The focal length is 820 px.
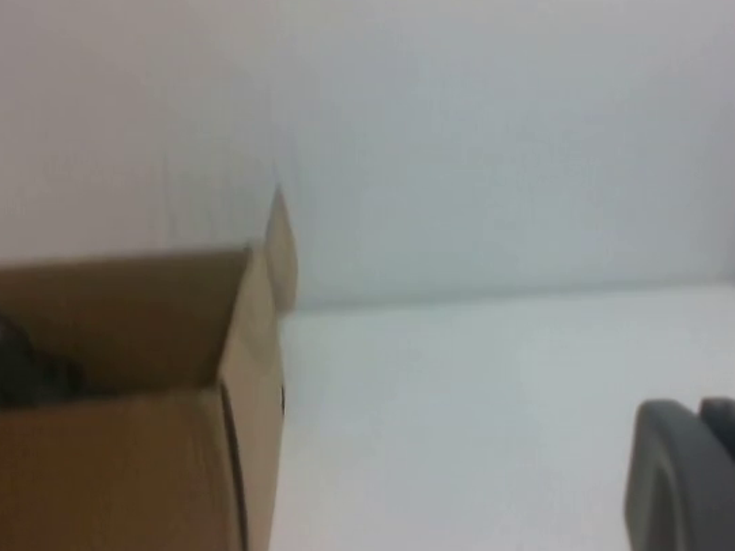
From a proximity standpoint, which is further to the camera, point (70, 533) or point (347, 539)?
point (347, 539)

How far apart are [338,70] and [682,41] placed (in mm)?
294

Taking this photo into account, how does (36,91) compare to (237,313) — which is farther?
(36,91)

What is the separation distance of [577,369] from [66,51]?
0.504m

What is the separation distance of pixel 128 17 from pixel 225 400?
46.7 cm

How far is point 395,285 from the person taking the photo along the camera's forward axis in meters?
0.782

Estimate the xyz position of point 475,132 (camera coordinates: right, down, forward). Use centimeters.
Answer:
(9.7, -12.7, 73.6)

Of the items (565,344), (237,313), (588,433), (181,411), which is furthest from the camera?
(565,344)

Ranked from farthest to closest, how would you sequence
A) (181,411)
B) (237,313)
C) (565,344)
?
(565,344)
(237,313)
(181,411)

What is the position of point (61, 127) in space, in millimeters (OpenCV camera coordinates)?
(-272, -132, 743)

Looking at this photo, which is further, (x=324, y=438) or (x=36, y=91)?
(x=36, y=91)

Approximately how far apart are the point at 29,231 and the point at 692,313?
23.86 inches

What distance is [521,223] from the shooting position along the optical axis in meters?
0.768

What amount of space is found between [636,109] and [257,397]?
468 mm

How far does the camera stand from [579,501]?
0.466m

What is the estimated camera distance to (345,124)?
2.392ft

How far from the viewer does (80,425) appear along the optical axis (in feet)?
1.131

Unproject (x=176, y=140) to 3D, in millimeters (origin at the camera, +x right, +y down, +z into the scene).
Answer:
(-172, -121, 745)

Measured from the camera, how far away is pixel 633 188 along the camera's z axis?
0.763m

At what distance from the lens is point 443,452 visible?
525 mm

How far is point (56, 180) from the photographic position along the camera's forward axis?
0.760 meters

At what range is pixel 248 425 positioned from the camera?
0.395 m

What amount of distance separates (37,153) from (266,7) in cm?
24.7
